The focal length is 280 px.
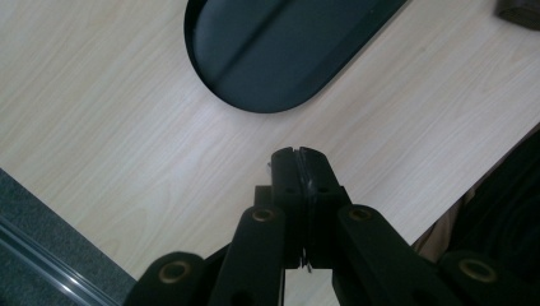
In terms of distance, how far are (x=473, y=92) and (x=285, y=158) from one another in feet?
0.953

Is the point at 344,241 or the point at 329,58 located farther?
the point at 329,58

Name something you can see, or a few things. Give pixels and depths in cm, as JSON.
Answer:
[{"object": "tray", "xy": [280, 51], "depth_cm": 28.6}]

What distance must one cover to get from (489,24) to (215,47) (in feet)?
0.945

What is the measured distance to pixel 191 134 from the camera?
11.63 inches

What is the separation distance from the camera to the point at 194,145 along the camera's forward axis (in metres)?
0.297

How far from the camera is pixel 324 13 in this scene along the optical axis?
0.925 ft

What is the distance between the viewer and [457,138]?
30.2 cm

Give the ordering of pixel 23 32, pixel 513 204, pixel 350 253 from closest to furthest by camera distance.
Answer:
pixel 350 253
pixel 23 32
pixel 513 204

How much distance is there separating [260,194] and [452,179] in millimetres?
297

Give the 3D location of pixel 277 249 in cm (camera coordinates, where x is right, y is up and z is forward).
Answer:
(0.1, -2.1, 6.0)

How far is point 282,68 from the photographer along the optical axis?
0.945 feet

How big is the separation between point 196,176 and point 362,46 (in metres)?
0.223

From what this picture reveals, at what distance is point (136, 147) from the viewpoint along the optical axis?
29.6cm

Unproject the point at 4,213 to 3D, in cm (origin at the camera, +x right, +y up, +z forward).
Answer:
(-92.1, -20.9, 95.3)

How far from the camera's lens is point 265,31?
28.2 cm

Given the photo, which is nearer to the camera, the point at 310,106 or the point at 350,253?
the point at 350,253

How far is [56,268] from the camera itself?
0.979 metres
